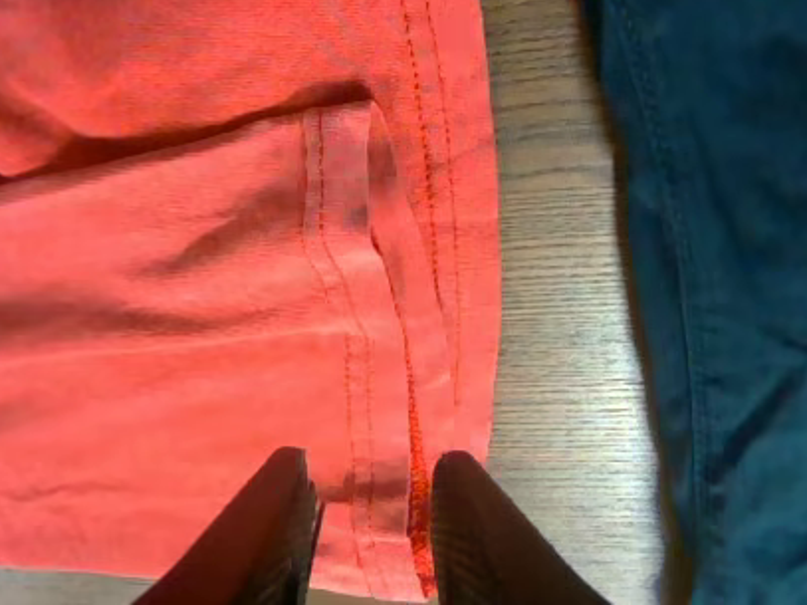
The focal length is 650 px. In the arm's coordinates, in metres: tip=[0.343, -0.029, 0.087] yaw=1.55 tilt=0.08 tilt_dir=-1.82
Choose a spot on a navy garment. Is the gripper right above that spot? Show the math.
Navy garment: pixel (800, 10)
Going straight down, the gripper lands at: (397, 244)
Error right in the image: about 0.085 m
Error up in the image: about 0.062 m
Image right, in the arm's axes = (cos(yaw), sin(yaw)) = (cos(1.55), sin(1.55)) = (0.021, 1.000)
Image up, in the arm's axes = (-sin(yaw), cos(yaw)) = (-1.000, 0.021)
Move = error right * image right + error up * image up = 0.085 * (0.021, 1.000) + 0.062 * (-1.000, 0.021) = (-0.060, 0.086) m
Goal = tip + move = (0.343, -0.029) + (-0.060, 0.086) = (0.283, 0.057) m
Distance to move = sqrt((-0.060)^2 + 0.086^2) = 0.105 m
Lined up (within 0.02 m)? 0.105 >= 0.02, so no
